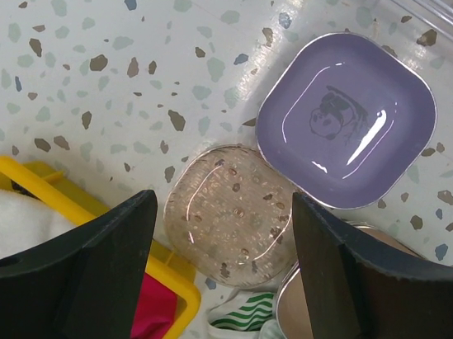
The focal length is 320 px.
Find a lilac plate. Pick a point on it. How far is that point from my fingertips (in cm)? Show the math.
Where the fingertips would meet: pixel (223, 196), depth ≈ 14.8 cm
Lilac plate: pixel (346, 120), depth ≈ 32.5 cm
Forward = object depth - fingertip depth = 32.5 - 14.8 = 17.7 cm
Right of the fingertips ≈ 11.5 cm
Down from the fingertips ≈ -4.8 cm
Total distance = √(forward² + right² + down²) = √(17.7² + 11.5² + (-4.8)²) = 21.6 cm
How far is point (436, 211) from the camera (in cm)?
33.3
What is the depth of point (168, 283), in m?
0.300
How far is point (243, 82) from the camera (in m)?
0.330
